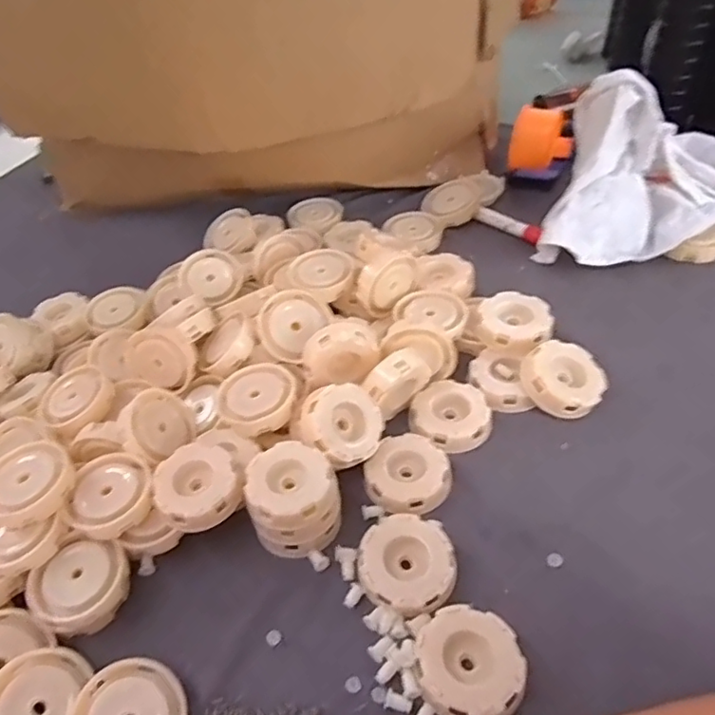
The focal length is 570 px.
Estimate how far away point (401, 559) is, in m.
0.394
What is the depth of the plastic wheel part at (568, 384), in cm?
48.9
